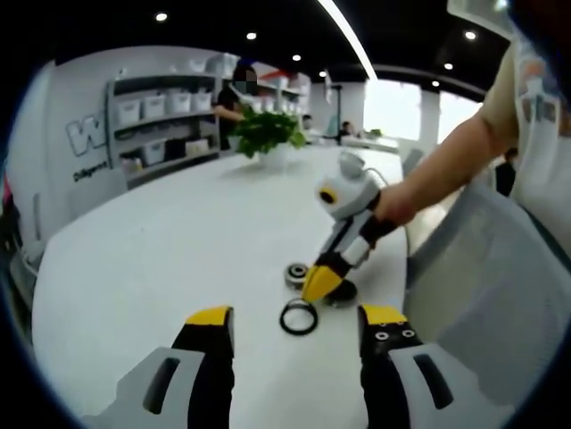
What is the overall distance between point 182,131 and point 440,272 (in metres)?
2.966

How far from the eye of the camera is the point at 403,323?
75 millimetres

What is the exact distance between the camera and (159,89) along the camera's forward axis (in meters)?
1.587

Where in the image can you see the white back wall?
[58,191]

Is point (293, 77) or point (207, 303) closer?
point (207, 303)

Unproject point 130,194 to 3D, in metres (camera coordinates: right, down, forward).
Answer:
(-0.805, -0.126, 0.688)

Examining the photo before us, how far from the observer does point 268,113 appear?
75.3 centimetres

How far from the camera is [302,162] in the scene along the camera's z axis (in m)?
1.033

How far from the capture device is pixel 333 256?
0.221 metres

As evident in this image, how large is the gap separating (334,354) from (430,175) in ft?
0.883

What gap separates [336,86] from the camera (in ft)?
5.573

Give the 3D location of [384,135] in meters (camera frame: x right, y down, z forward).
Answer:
(2.396, -2.181, 4.166)

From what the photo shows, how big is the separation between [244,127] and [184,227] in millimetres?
543

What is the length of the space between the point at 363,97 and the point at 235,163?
4.704 metres

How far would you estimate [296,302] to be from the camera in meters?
0.238

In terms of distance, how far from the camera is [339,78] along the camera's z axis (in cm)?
408.3

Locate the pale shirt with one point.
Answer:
[535,107]

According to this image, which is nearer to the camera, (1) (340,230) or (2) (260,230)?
(1) (340,230)

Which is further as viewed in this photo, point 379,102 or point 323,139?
point 379,102
